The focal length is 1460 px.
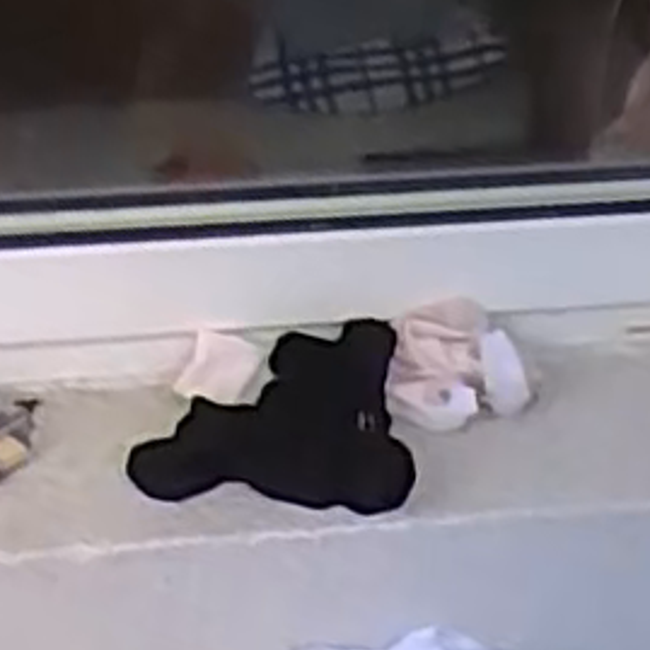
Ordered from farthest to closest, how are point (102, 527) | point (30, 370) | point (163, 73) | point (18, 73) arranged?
point (163, 73), point (18, 73), point (30, 370), point (102, 527)

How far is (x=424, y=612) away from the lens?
838 millimetres

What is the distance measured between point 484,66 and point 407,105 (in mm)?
122

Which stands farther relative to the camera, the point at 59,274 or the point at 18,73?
the point at 18,73

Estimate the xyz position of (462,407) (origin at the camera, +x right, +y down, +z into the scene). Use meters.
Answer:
(0.080, 0.048, 0.847)

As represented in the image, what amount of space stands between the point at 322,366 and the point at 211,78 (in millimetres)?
1183

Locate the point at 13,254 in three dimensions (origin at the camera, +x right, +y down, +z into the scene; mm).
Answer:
(-173, -38, 839)

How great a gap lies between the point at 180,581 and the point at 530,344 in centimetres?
26.4

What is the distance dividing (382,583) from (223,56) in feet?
4.071

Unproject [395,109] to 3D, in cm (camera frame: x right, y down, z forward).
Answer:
(9.8, -29.4, 204.9)

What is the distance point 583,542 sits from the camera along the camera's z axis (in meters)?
0.820

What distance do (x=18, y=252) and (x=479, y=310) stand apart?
0.266m

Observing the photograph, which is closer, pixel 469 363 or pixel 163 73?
pixel 469 363

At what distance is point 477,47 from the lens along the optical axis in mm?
2002

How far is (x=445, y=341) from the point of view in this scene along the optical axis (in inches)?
34.01

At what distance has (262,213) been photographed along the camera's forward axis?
35.04 inches

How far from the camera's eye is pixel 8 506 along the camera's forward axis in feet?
2.668

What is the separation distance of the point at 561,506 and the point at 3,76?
724 millimetres

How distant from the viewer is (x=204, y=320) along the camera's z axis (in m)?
0.865

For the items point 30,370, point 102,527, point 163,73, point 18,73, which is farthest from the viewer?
point 163,73

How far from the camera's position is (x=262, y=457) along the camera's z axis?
82.3cm

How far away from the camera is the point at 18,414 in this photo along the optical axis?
0.876m
